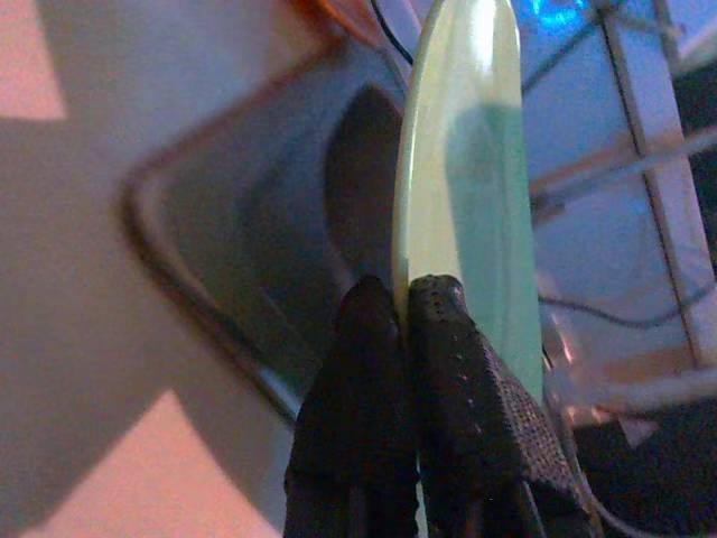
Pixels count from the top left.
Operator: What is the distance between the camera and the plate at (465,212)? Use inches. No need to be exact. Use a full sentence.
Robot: The plate at (465,212) is at a depth of 7 in.
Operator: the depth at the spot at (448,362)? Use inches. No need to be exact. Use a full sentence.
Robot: The spot at (448,362) sits 3 in from the camera.
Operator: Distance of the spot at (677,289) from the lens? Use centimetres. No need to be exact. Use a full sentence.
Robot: The distance from the camera to the spot at (677,289) is 56 cm.
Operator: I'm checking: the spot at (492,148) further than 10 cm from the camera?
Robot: yes
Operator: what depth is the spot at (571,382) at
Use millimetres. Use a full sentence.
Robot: The estimated depth of the spot at (571,382) from the camera is 539 mm.
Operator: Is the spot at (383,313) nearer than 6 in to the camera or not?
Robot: yes
